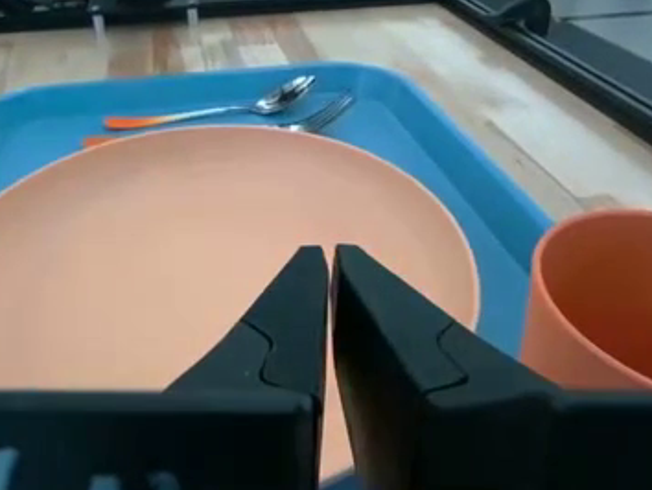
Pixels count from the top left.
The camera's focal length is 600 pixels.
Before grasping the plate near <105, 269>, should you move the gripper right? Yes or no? No
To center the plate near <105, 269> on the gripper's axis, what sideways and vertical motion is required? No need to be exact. Left: 9cm, then down: 10cm
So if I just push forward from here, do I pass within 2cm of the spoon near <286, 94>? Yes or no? No
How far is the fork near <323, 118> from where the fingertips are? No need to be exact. Approx. 36cm
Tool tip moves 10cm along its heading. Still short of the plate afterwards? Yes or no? Yes
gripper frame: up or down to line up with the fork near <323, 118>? Down
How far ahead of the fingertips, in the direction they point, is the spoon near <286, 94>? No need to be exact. Approx. 38cm
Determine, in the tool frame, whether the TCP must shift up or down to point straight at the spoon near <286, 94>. Down
